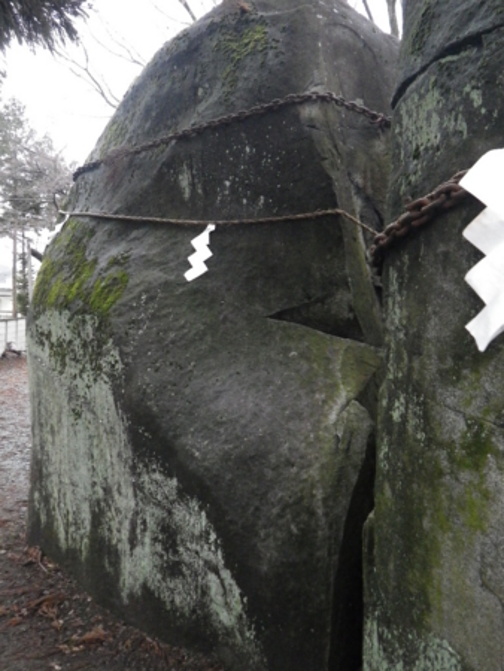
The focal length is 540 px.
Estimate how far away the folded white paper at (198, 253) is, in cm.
270.0
